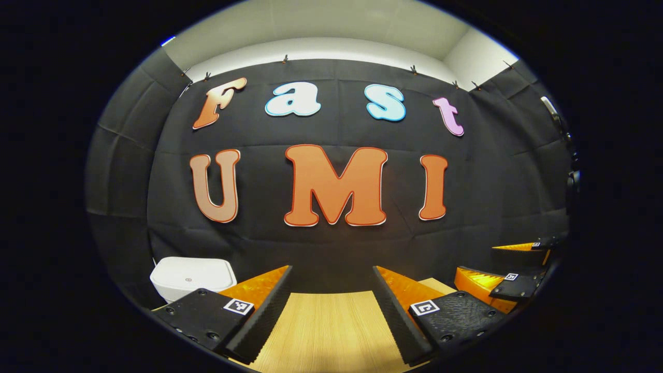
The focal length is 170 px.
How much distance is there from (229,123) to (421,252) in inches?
40.22

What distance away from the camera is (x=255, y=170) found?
22.36 inches

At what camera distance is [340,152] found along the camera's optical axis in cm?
57.4

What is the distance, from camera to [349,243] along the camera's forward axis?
567 millimetres

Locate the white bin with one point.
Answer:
(188, 277)

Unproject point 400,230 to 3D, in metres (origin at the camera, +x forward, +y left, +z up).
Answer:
(0.565, -0.261, -0.174)

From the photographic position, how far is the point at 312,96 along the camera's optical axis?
1.883ft

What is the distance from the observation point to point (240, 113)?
0.57 metres

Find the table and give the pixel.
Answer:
(326, 326)

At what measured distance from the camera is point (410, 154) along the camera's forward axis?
0.57 meters

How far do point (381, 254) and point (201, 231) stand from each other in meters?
0.76

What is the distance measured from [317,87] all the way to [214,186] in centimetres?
63.4

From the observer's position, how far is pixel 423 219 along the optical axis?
1.845 ft

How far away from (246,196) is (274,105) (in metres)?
0.43

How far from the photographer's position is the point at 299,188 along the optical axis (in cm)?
56.1

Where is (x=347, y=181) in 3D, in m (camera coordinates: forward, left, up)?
(0.570, -0.060, 0.032)
